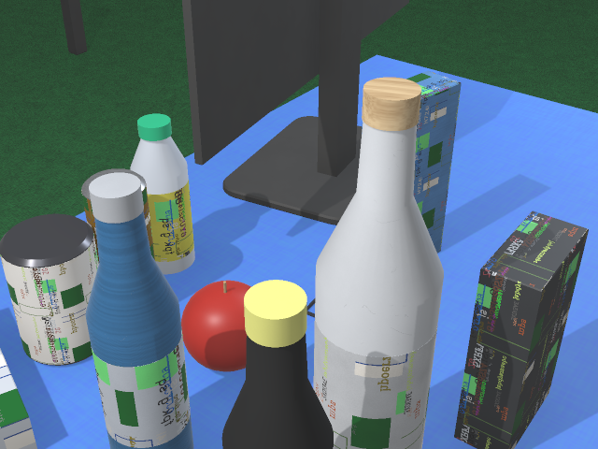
> Find the distance between the bottle at x=135, y=326 and the camera. Answer in a sentence.
That's 48.8 centimeters.
> Which one's further back, the monitor at x=263, y=72 or the box at x=518, y=330? Tell me briefly.
Farther: the monitor
> From this vantage point, how far off is the spot at x=307, y=166? Tell me briefly.
93.7 centimeters.
> From this vantage point, how far off is the spot at x=260, y=323? Answer in a sentence.
It's about 36.5 centimeters away.
> From the camera's point of view, is the spot at x=509, y=158 or the spot at x=190, y=73 farther away? Answer in a sentence.
The spot at x=509, y=158 lies farther out.
> If you stretched a string from the box at x=518, y=330 straight to the bottle at x=135, y=326, how long would it be? Tell me briefly.
24.8 centimeters
> Estimate the distance between the camera and the spot at x=74, y=183. Tell me briefly.
Somewhere near 258.0 centimeters.
